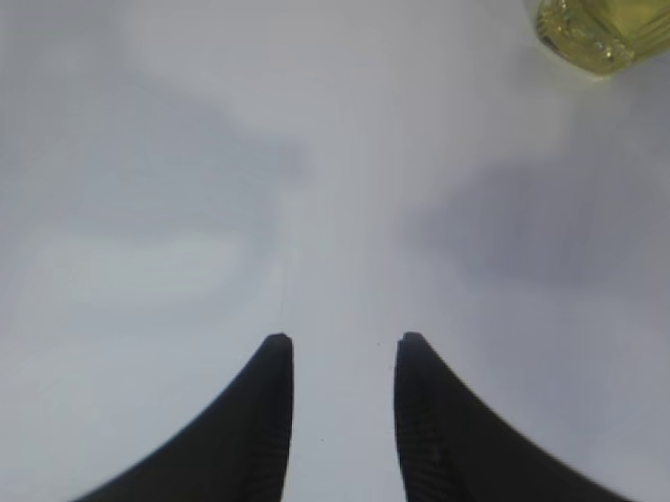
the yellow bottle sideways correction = 135 millimeters to the right
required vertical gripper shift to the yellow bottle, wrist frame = 72 millimeters up
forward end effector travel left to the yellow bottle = 190 millimeters
